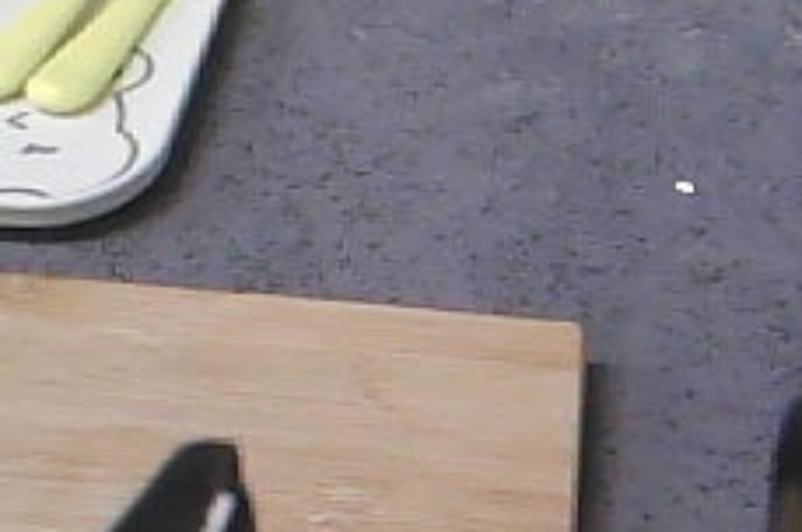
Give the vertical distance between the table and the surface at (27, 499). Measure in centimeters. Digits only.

1.7

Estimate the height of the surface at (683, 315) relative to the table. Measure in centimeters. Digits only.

0.0

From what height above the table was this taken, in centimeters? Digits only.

29.5

